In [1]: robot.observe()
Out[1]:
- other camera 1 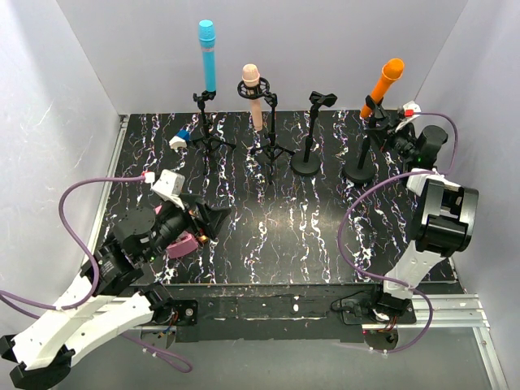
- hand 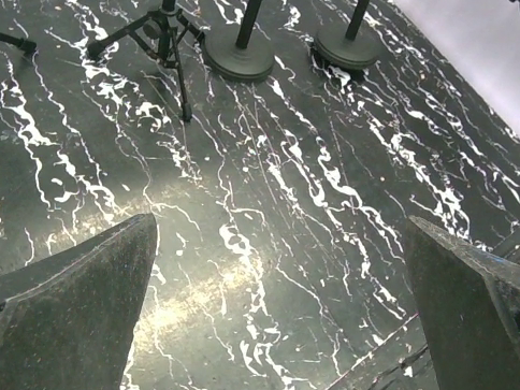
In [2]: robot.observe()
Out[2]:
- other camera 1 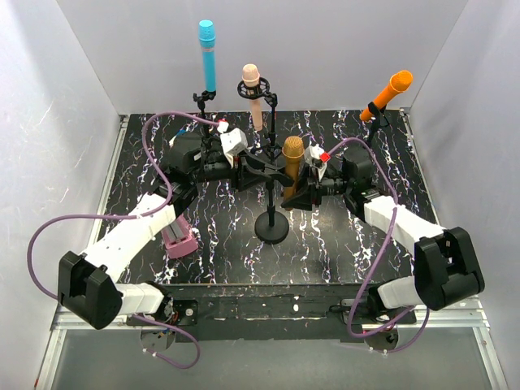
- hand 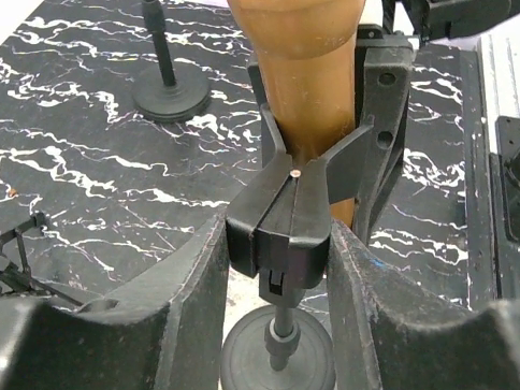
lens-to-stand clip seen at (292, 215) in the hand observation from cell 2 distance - 13.7 cm
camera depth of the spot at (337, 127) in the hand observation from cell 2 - 16.2 cm
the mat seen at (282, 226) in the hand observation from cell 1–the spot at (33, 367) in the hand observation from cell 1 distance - 42.8 cm
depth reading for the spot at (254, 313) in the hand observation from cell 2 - 42.7 cm
